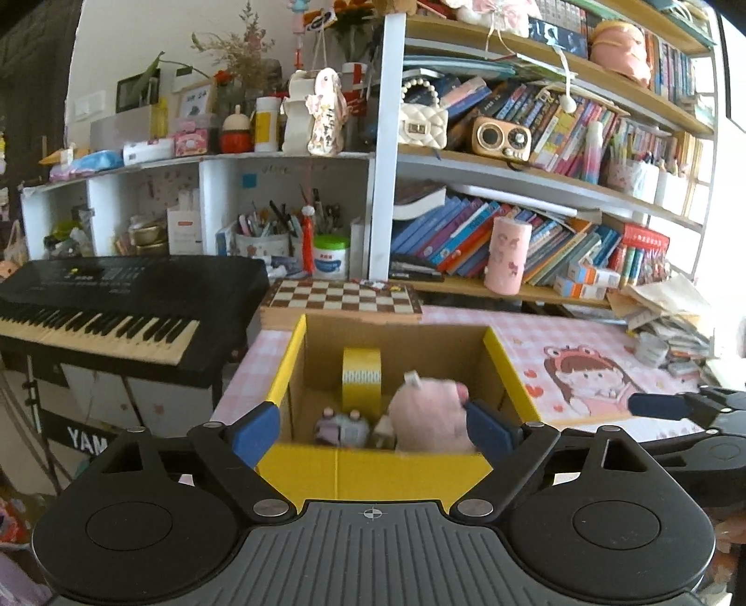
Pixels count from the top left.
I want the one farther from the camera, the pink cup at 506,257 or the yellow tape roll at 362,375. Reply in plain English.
In this photo, of the pink cup at 506,257 and the yellow tape roll at 362,375, the more distant one is the pink cup.
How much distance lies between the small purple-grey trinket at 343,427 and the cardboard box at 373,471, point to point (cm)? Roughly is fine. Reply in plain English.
The 3D distance between the small purple-grey trinket at 343,427 and the cardboard box at 373,471 comes to 12 cm.
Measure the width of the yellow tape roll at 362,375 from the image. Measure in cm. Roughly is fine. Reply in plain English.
The yellow tape roll at 362,375 is roughly 4 cm across.
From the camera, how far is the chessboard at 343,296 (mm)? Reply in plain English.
The z-distance from the camera to the chessboard at 343,296 is 633 mm.
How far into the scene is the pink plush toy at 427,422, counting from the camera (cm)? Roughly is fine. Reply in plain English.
The pink plush toy at 427,422 sits 30 cm from the camera.
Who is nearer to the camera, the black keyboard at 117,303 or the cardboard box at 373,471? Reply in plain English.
From the camera's viewpoint, the closer of the black keyboard at 117,303 and the cardboard box at 373,471 is the cardboard box.
